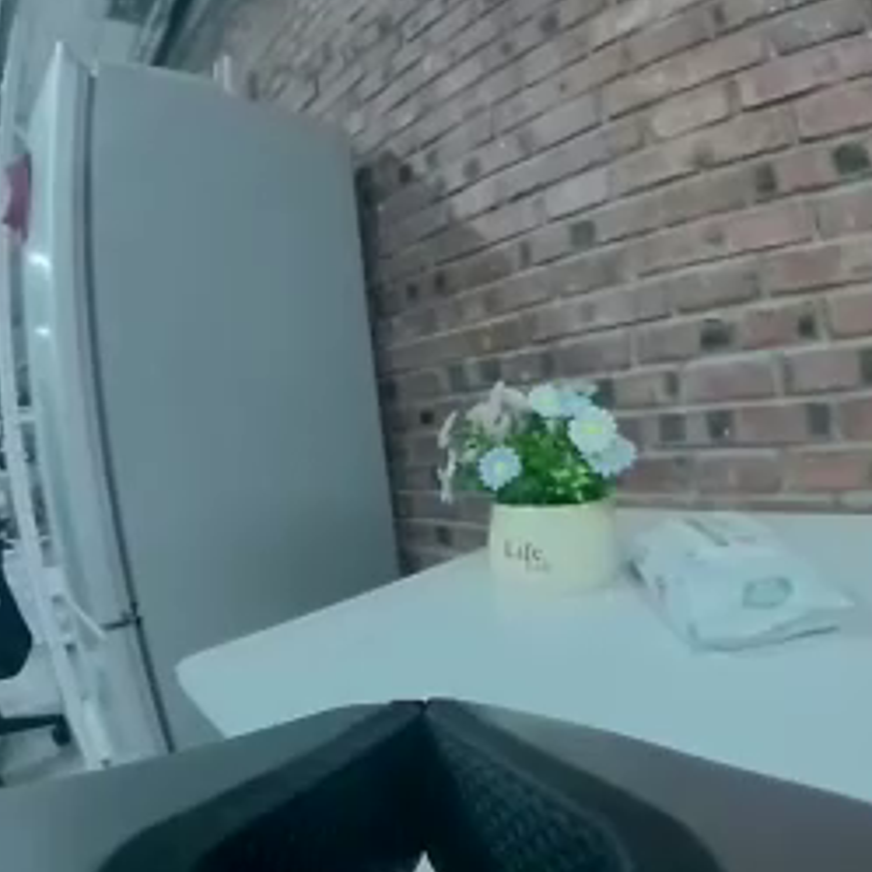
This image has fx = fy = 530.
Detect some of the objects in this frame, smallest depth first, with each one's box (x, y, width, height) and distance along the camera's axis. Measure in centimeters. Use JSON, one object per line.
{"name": "white tissue pack", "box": [630, 515, 224, 136], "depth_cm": 30.4}
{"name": "potted artificial flower", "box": [438, 382, 199, 213], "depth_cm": 42.7}
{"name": "gray refrigerator", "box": [0, 49, 399, 711], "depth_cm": 71.2}

